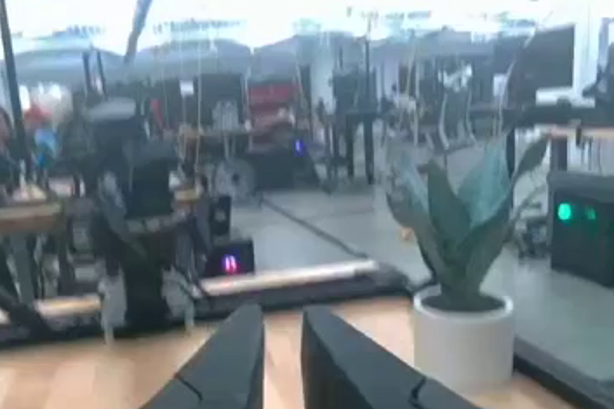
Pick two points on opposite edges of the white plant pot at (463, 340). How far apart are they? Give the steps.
True span ~ 9.2 cm
Edge pixels: (414, 342), (513, 342)
Span in the image = 513 - 414 = 99 px
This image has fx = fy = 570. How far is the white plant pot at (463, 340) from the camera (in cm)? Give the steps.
Depth = focal length * true span / span in the image = 570 * 9.2 / 99 = 53.0 cm
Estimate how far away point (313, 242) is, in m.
4.338
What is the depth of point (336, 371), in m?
0.079
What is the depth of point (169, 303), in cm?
76.7
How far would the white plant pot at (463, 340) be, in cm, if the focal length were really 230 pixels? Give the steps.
Depth = focal length * true span / span in the image = 230 * 9.2 / 99 = 21.4 cm
